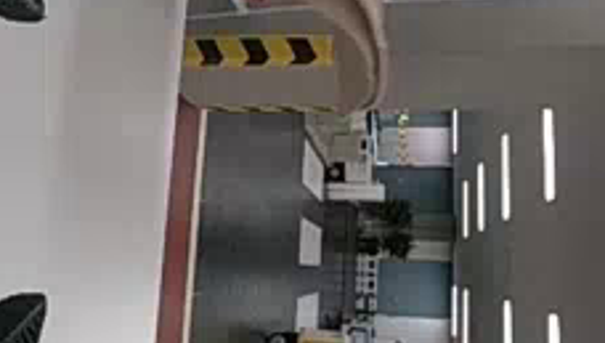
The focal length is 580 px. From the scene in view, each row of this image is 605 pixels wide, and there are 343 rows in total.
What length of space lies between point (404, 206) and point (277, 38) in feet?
39.229

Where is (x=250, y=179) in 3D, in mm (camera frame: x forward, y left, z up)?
(4344, 397, -58)

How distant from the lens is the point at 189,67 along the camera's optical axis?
237.2 cm

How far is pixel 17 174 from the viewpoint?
36.5cm

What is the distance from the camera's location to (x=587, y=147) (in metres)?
5.179

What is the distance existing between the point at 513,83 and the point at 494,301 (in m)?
7.384

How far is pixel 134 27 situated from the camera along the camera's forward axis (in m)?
0.527

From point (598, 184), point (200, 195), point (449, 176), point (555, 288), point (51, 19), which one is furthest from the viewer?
point (449, 176)

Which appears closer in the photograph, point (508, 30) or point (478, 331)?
point (508, 30)

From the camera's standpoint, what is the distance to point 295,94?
269.4 centimetres

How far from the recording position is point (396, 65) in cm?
230.6

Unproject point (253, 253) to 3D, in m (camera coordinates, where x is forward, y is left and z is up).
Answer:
(4.450, 0.385, -0.631)

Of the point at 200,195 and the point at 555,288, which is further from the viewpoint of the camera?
the point at 555,288

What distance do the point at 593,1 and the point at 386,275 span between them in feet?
39.871

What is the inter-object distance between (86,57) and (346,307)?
11.296m

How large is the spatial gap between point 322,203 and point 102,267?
26.589ft

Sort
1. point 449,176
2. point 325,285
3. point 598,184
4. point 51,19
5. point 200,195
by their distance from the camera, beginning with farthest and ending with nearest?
point 449,176 → point 325,285 → point 598,184 → point 200,195 → point 51,19

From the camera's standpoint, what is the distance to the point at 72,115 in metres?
0.429

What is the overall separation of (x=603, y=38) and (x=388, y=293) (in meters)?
12.111

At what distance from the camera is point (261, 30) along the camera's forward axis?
225.9 centimetres

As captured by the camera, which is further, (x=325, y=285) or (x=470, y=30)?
(x=325, y=285)

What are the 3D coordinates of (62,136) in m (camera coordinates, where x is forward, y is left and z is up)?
(0.416, 0.178, 0.026)

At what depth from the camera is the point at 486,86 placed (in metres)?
2.524
